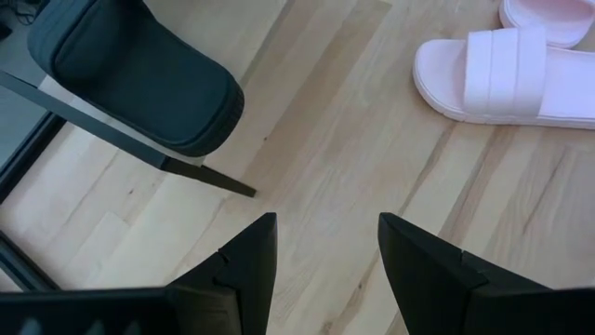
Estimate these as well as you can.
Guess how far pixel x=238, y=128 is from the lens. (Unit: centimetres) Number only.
40.8
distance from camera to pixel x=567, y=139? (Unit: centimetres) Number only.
34.3
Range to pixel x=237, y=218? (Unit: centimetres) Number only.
37.4
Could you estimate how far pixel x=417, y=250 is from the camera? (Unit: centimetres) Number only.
7.6
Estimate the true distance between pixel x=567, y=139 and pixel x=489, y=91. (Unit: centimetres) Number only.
11.9
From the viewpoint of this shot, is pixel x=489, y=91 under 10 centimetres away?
No.
